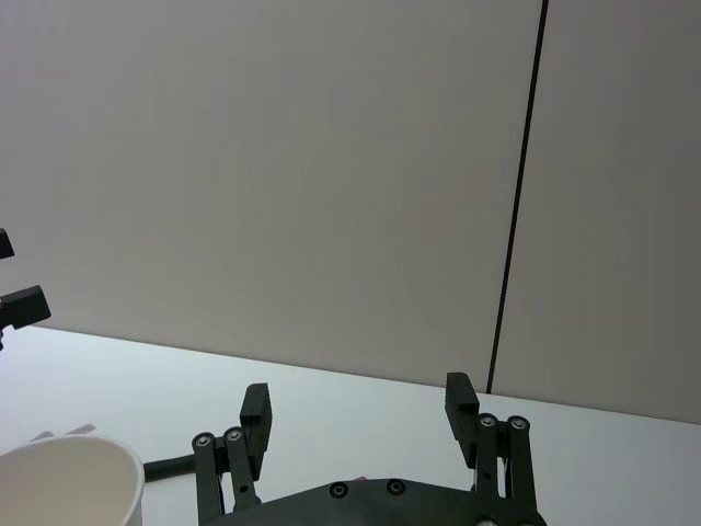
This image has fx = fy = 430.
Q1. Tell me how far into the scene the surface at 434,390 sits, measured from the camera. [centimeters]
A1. 43.1

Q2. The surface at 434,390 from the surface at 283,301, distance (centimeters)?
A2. 17.8

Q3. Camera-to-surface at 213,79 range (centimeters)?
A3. 38.4

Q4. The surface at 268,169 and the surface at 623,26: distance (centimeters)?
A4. 29.5

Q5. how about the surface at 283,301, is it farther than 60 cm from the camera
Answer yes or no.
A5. No.

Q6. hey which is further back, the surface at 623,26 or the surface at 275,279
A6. surface at 275,279

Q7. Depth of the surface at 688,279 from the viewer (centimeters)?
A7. 34.4

